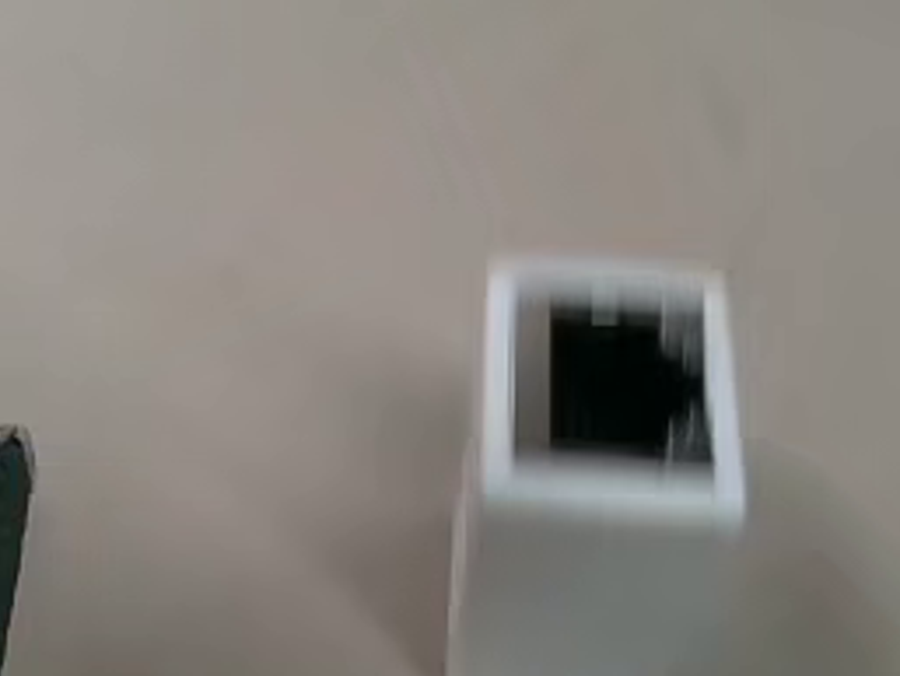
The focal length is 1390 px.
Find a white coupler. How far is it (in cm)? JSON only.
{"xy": [600, 471], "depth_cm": 8.7}
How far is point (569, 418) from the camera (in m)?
0.10
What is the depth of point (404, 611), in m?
0.11
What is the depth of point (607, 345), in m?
0.10
